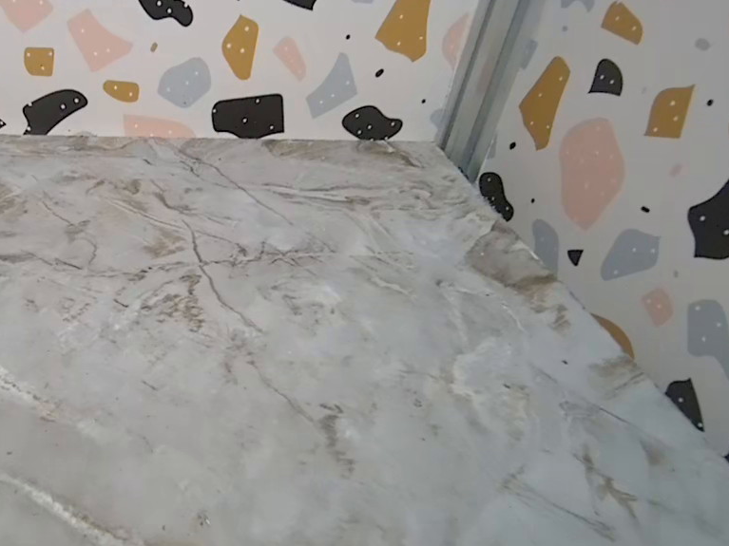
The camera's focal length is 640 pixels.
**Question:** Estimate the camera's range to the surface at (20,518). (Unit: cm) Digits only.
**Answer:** 19.2

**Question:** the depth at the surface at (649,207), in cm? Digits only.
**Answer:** 42.8

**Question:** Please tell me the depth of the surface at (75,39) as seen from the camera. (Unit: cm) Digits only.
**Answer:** 41.6

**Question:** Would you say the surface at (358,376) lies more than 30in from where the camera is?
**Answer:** no

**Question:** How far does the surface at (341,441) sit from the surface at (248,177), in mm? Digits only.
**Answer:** 213

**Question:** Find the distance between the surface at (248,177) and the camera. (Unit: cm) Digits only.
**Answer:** 42.5

